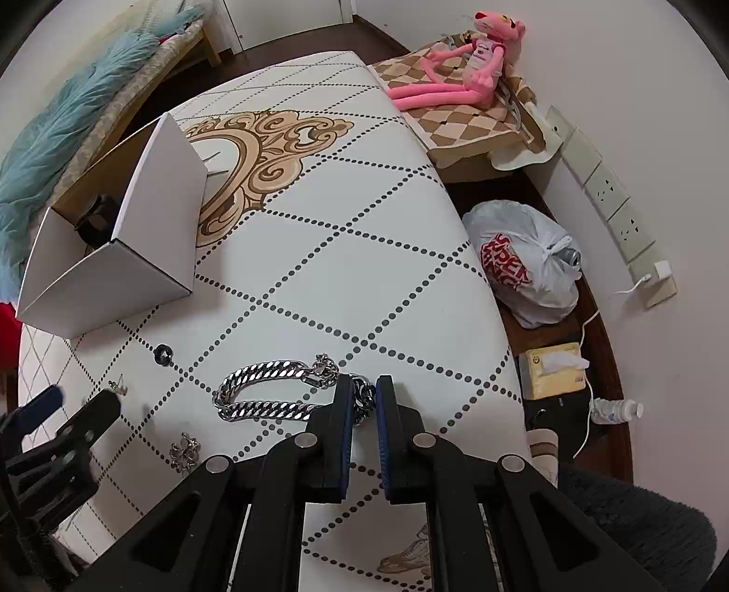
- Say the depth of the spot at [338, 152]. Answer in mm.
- Depth: 191mm.
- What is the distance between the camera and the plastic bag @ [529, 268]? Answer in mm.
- The depth is 420mm.
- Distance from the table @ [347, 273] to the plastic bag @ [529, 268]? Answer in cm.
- ~38.9cm
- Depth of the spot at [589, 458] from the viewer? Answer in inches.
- Around 16.1in.
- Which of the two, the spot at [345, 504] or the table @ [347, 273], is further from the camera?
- I'd go with the table @ [347, 273].
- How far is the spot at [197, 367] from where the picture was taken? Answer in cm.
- 14.2cm from the camera.
